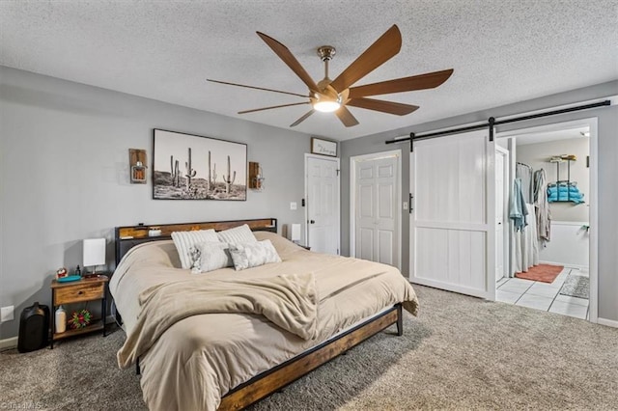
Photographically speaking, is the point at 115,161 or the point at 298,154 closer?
the point at 115,161

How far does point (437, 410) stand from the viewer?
1.80 m

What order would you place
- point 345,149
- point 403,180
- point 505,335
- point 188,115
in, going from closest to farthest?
point 505,335
point 188,115
point 403,180
point 345,149

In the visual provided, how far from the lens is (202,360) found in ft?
4.57

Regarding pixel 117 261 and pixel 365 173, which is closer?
pixel 117 261

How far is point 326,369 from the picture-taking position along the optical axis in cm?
224

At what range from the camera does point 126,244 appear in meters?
3.08

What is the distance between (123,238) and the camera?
3115 mm

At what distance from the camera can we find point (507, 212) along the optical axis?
4957 millimetres

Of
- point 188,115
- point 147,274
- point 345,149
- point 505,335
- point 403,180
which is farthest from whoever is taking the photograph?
point 345,149

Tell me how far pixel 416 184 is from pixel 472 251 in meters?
1.26

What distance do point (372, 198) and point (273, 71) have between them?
3.13 metres

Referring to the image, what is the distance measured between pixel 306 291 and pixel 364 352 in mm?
1001

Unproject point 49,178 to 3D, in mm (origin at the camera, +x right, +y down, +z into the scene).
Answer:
(-2534, -259, 2816)

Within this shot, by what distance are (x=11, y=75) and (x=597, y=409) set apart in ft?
17.2

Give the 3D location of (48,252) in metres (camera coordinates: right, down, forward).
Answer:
(-2.54, 0.46, 2.81)

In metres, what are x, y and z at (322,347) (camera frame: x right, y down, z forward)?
(0.09, 1.01, 2.04)

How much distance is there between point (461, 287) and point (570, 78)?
2765 mm

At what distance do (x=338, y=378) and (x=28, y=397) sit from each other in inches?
82.5

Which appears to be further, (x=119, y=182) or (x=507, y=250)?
(x=507, y=250)

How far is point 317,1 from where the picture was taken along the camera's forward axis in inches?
70.4

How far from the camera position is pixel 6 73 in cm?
263

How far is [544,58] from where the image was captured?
8.22 ft
